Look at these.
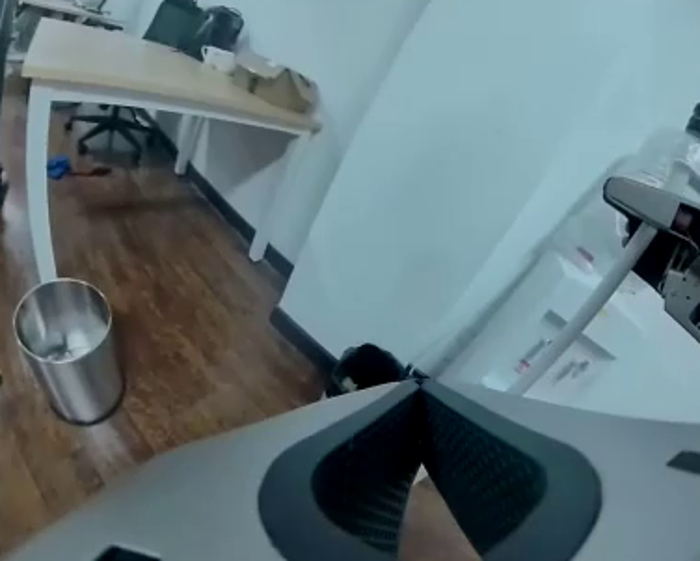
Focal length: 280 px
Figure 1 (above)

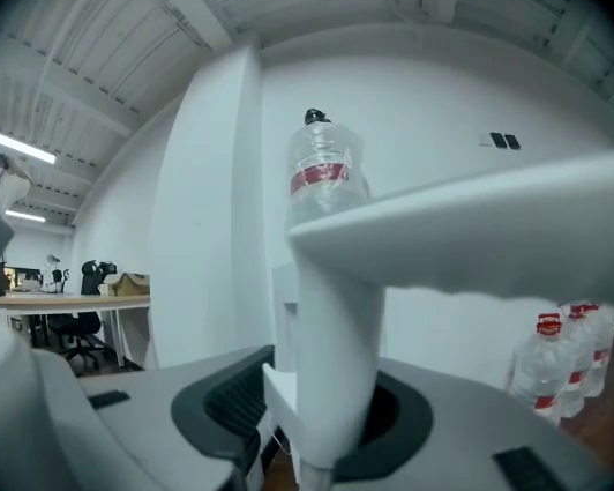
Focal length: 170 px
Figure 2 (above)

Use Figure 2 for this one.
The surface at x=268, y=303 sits 72.5 centimeters from the camera.
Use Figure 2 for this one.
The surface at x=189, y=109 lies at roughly 81.3 centimeters from the camera.
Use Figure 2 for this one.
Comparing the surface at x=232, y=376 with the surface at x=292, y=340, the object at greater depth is the surface at x=292, y=340.
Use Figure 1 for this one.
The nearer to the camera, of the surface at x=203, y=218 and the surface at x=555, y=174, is the surface at x=555, y=174.
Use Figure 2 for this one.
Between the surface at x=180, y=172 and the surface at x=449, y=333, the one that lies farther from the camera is the surface at x=180, y=172.
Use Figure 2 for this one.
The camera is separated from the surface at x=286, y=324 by 40.6 centimeters.
